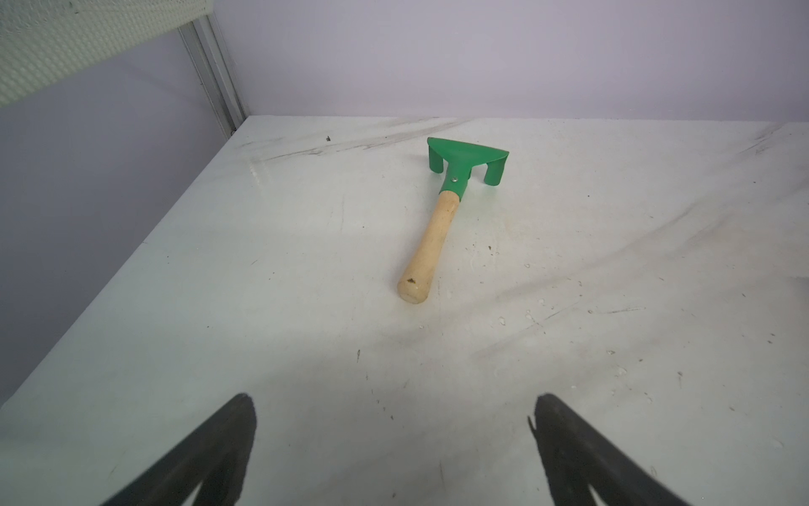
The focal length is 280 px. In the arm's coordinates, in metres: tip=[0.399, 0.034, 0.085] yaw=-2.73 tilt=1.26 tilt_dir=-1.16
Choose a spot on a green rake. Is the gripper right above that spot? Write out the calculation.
Green rake: pixel (430, 237)
Going straight down, the gripper lands at: (402, 459)
Gap right in the picture: about 0.023 m
Gap up in the picture: about 0.120 m
Picture right, in the arm's axes = (cos(yaw), sin(yaw)) = (cos(-2.73), sin(-2.73)) = (-0.916, -0.400)
Picture up, in the arm's axes = (-sin(yaw), cos(yaw)) = (0.400, -0.916)
Move = gap right * picture right + gap up * picture up = 0.023 * (-0.916, -0.400) + 0.120 * (0.400, -0.916) = (0.027, -0.119) m
Target = tip + move = (0.399, 0.034) + (0.027, -0.119) = (0.426, -0.085) m
Length of the move = sqrt(0.027^2 + (-0.119)^2) = 0.122 m
Lined up (within 0.02 m)? 0.122 >= 0.02, so no
